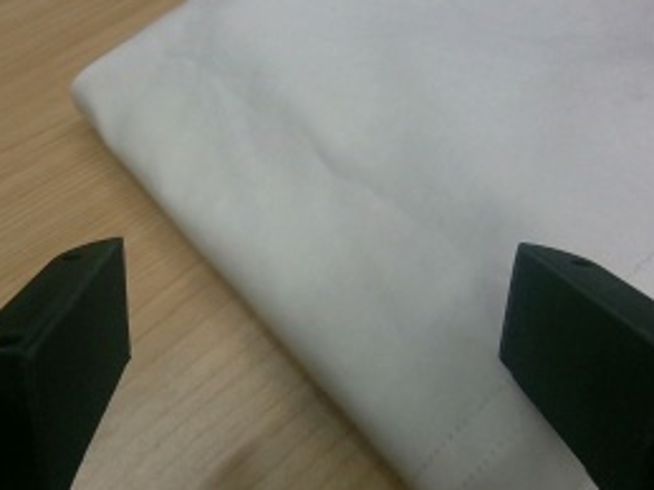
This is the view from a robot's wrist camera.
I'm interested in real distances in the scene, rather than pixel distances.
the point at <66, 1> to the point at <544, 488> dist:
27.7 cm
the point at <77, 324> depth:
7.5 cm
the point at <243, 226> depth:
13.9 cm
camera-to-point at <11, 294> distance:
15.2 cm
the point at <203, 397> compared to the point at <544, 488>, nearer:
the point at <544, 488>
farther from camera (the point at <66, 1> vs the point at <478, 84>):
the point at <66, 1>
